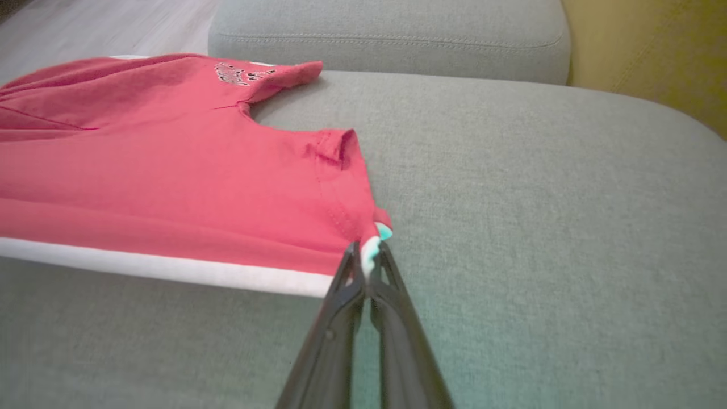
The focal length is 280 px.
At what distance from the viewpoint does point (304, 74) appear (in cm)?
26.8

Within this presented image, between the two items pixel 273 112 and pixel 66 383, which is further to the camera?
pixel 273 112

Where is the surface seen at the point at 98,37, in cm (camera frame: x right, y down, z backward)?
(-110.0, -78.8, -109.4)

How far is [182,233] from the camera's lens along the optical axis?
0.530 feet

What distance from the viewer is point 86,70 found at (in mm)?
238

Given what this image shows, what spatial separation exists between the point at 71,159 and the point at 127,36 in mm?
1358

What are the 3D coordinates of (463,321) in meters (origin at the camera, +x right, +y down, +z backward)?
(0.057, 0.053, -0.158)

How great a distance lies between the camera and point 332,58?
39.5 cm

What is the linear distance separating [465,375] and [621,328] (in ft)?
0.315

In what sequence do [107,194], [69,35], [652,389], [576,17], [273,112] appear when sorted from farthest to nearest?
[69,35] > [576,17] > [273,112] > [107,194] > [652,389]

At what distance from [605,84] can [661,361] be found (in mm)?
371

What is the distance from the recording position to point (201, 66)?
26.4 cm

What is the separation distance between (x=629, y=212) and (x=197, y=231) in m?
0.285

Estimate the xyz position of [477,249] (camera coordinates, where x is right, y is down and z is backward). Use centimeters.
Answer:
(7.2, 1.4, -17.7)

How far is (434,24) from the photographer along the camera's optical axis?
36.7cm

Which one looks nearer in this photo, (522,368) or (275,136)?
(522,368)

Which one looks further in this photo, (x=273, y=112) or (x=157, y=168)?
(x=273, y=112)

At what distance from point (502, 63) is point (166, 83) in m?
0.396

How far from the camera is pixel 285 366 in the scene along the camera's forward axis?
151mm

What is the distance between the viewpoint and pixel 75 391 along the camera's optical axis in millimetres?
150

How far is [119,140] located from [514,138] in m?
0.307

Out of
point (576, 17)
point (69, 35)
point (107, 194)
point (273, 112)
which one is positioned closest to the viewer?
point (107, 194)

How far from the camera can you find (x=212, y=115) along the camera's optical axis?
0.742 ft
